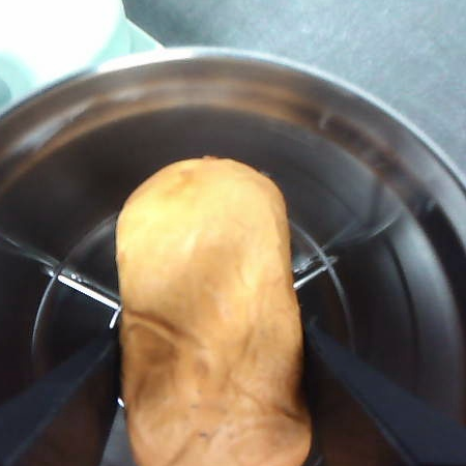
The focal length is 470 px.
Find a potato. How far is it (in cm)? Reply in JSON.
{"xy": [212, 336], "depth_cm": 10.1}
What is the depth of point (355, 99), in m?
0.11
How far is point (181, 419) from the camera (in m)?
0.10
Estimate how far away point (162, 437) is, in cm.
10.4
